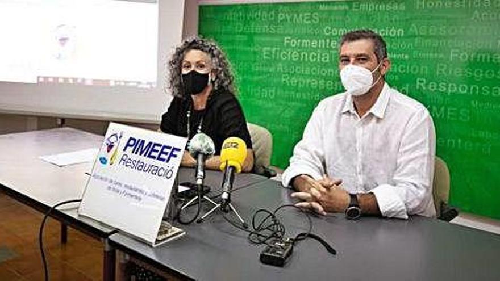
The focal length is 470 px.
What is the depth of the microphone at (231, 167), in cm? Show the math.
Opposite edges: (237, 137), (222, 210)
Actual size parallel to the image plane ≈ 23.0 cm
Apparent size = √((237 − 222)² + (210 − 137)²) = 75 px
Depth = focal length × actual size / apparent size = 470 × 23.0 / 75 = 144.1 cm
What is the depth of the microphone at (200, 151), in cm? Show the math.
Opposite edges: (192, 138), (202, 185)
Actual size parallel to the image plane ≈ 14.8 cm
Apparent size = √((202 − 192)² + (185 − 138)²) = 48 px
Depth = focal length × actual size / apparent size = 470 × 14.8 / 48 = 144.9 cm
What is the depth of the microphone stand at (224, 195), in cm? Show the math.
Opposite edges: (232, 166), (197, 222)
Actual size parallel to the image plane ≈ 20.3 cm
Apparent size = √((232 − 197)² + (222 − 166)²) = 66 px
Depth = focal length × actual size / apparent size = 470 × 20.3 / 66 = 144.6 cm
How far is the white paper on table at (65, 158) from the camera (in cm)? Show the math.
Opposite edges: (40, 159), (98, 149)
Actual size parallel to the image plane ≈ 26.1 cm
Apparent size = √((98 − 40)² + (159 − 149)²) = 59 px
Depth = focal length × actual size / apparent size = 470 × 26.1 / 59 = 207.9 cm
